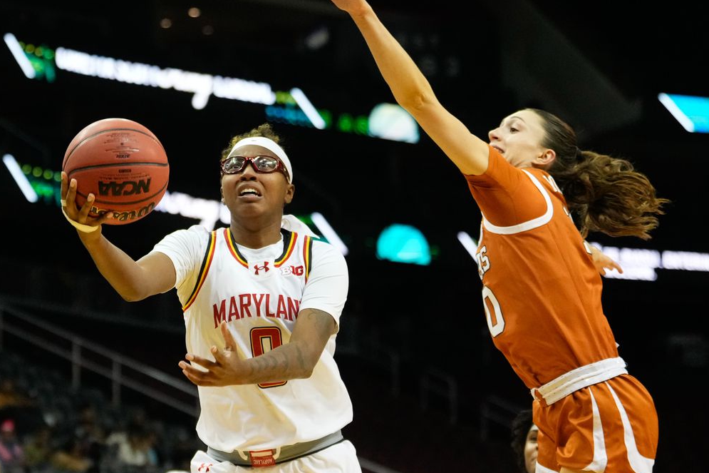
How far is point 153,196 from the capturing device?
5.01 m

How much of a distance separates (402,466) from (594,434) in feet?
61.6

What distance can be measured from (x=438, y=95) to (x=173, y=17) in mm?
7167

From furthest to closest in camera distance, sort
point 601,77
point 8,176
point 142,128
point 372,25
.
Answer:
point 601,77 > point 8,176 > point 142,128 > point 372,25

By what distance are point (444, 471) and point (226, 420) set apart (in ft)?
60.9

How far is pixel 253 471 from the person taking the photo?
16.6 feet

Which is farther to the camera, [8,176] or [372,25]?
[8,176]

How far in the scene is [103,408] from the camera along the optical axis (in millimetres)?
19193

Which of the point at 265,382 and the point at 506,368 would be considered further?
the point at 506,368

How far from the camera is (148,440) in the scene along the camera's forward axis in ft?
55.8

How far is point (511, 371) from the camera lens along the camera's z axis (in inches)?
1109

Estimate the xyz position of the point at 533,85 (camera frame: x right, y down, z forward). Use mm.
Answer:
(4533, -3811, 30027)

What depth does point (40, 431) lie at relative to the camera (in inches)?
604

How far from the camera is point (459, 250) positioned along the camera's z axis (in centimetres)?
2588

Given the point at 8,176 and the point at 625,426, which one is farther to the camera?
the point at 8,176

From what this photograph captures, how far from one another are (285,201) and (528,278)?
4.61ft

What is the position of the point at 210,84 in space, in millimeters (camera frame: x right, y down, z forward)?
(-2995, -3158, 24560)

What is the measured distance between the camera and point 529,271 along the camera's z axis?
456cm

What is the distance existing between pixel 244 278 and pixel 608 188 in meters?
1.61

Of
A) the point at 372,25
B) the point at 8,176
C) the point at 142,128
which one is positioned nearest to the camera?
the point at 372,25

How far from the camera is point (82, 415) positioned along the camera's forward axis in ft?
57.9

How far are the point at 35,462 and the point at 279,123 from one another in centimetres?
1205

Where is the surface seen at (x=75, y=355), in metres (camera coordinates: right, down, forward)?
(-4.74, 2.02, 20.15)
